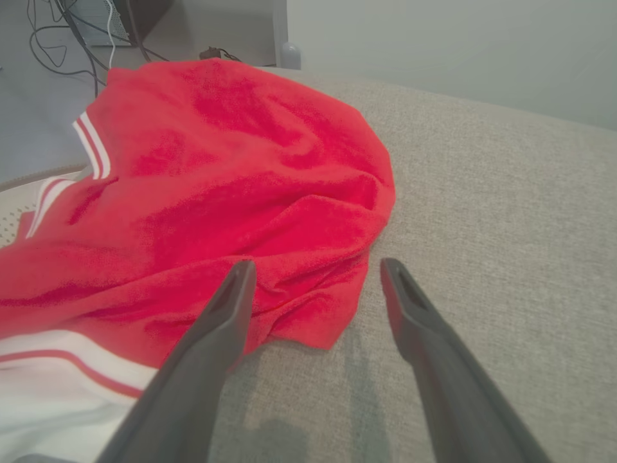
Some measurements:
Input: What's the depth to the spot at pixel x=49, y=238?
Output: ~13.7 cm
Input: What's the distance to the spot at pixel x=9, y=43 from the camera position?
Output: ~112.2 cm
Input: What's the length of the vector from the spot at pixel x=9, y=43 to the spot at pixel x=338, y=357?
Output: ~162.9 cm
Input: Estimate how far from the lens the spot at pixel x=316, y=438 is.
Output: ~12.4 cm
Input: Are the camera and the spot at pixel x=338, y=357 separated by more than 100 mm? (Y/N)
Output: Y
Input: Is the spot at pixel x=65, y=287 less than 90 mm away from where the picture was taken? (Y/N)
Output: N
